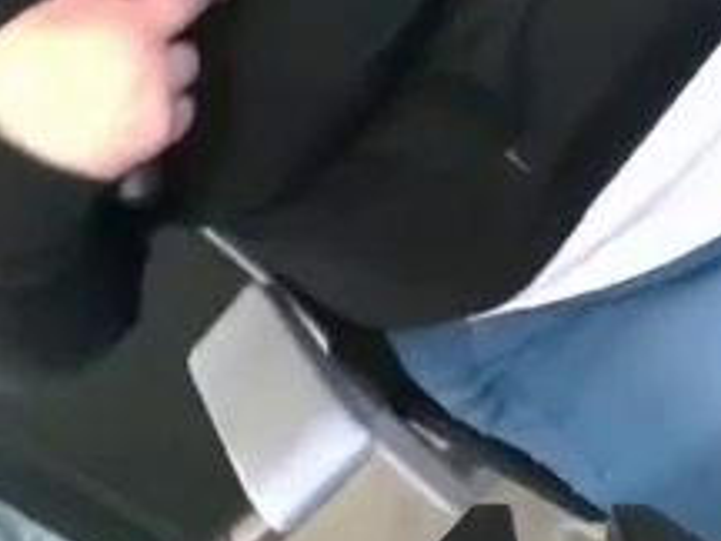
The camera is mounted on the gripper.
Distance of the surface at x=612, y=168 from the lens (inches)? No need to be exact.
roughly 20 inches

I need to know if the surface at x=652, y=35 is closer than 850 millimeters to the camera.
yes

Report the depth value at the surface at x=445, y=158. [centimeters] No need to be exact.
roughly 51 centimeters

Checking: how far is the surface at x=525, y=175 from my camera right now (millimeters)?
roughly 511 millimeters

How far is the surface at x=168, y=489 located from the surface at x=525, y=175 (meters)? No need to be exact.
roughly 1.56 meters

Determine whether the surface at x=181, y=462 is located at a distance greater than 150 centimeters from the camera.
yes

